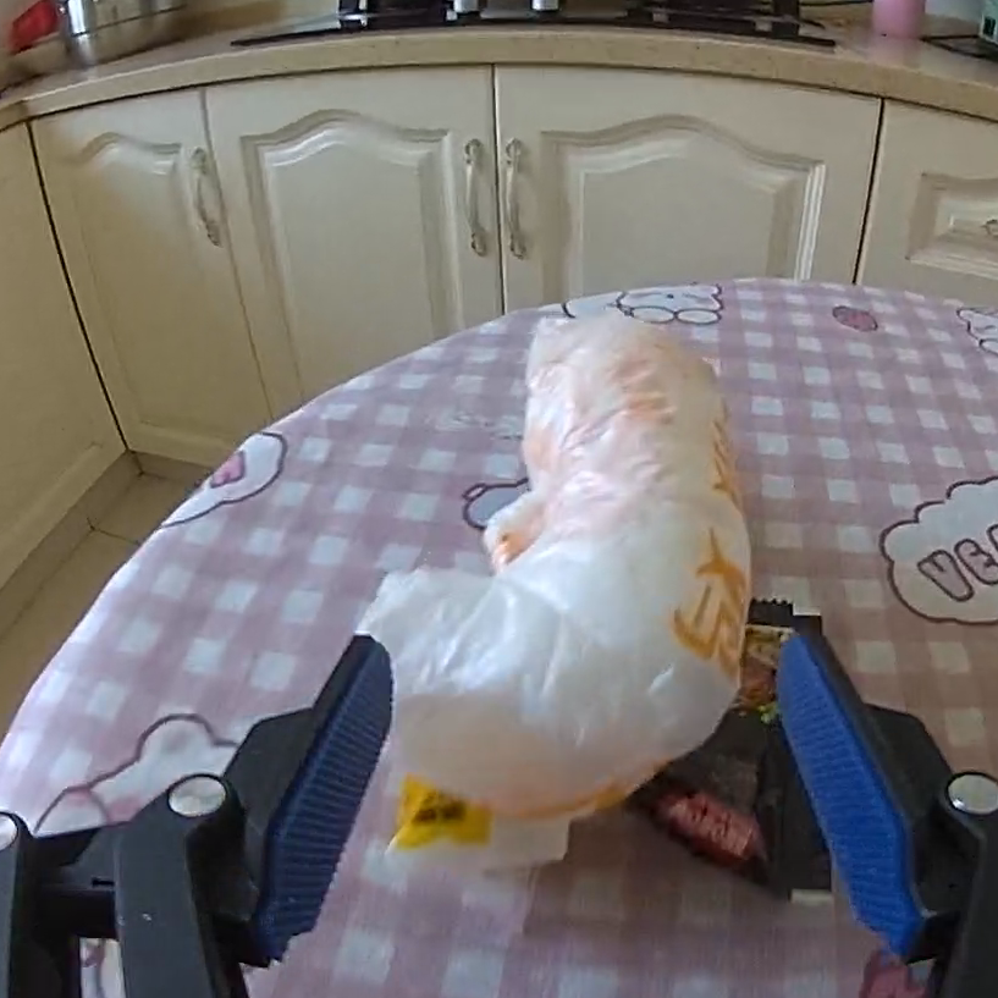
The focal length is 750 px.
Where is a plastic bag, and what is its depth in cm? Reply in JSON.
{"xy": [545, 683], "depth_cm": 11.9}
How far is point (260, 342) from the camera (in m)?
1.033
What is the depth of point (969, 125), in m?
0.630
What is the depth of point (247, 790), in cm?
7.6
